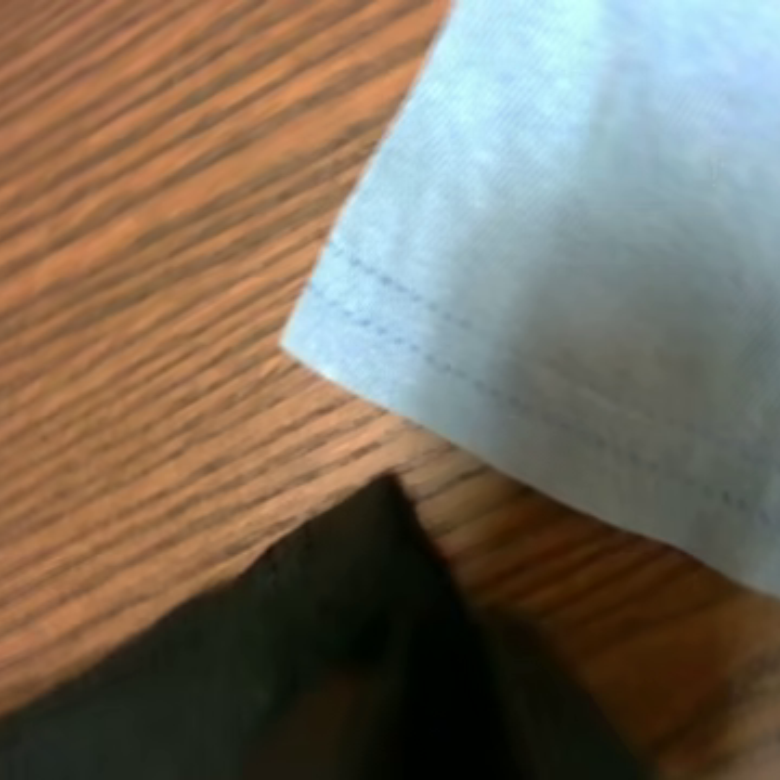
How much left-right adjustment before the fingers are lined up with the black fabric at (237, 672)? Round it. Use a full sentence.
The off-center distance of the black fabric at (237, 672) from the gripper centerline is 3 centimetres left.
